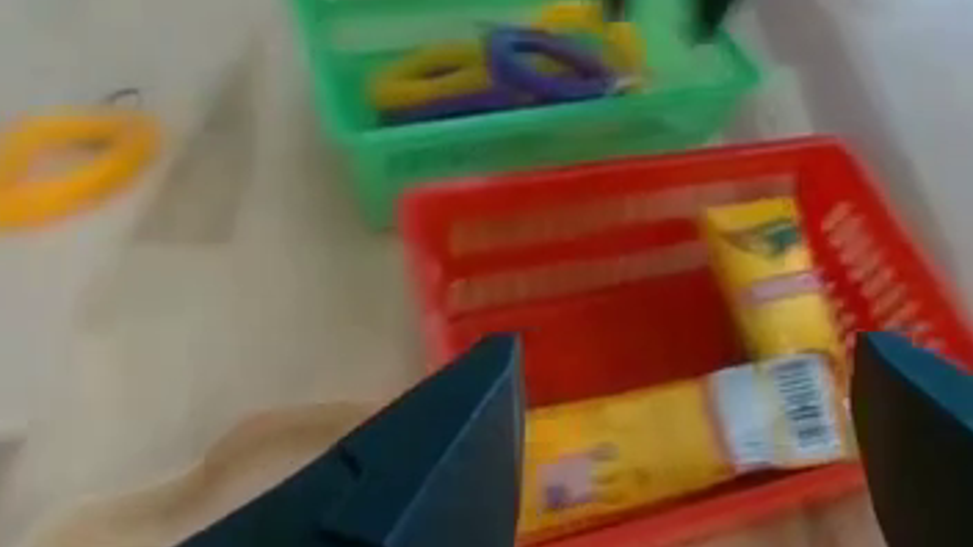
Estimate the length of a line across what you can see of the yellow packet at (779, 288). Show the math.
Physical size ≈ 2.8 cm
Opposite edges: (732, 304), (816, 276)
Size in the image = √((816 − 732)² + (304 − 276)²) = 89 px
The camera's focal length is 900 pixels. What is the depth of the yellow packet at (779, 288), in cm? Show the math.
Distance from the camera = focal length × physical size / size in the image = 900 × 2.8 / 89 = 28.3 cm
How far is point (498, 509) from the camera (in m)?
0.087
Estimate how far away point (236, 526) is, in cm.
6.1
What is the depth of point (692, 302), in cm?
31.2
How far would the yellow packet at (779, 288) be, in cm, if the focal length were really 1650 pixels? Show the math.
Distance from the camera = focal length × physical size / size in the image = 1650 × 2.8 / 89 = 51.9 cm
